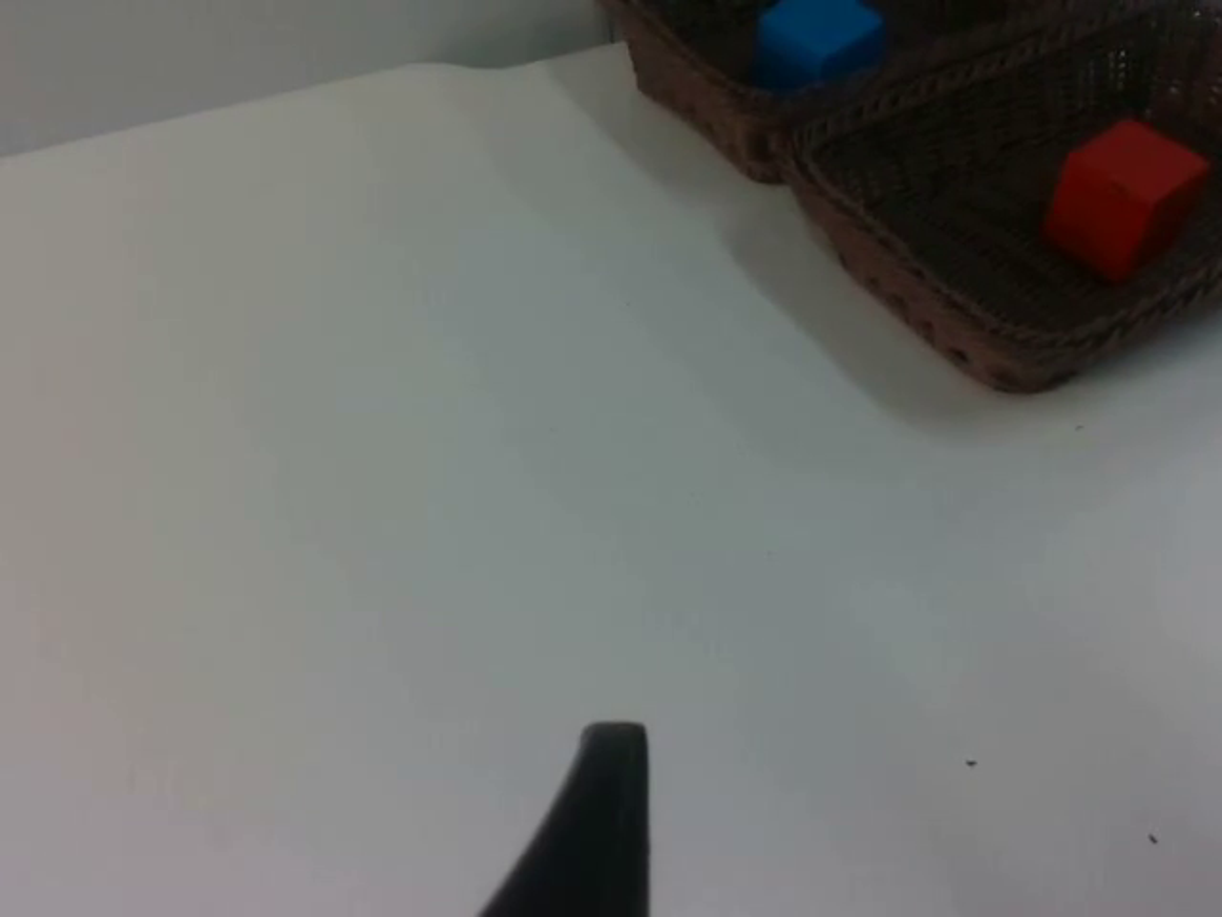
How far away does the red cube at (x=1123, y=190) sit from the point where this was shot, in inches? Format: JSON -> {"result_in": 21.5}
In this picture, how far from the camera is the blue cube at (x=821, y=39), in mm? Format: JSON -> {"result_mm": 631}
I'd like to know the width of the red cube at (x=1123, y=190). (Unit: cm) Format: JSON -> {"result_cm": 6.3}
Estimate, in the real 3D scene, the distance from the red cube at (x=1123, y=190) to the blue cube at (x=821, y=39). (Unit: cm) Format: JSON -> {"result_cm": 18.2}
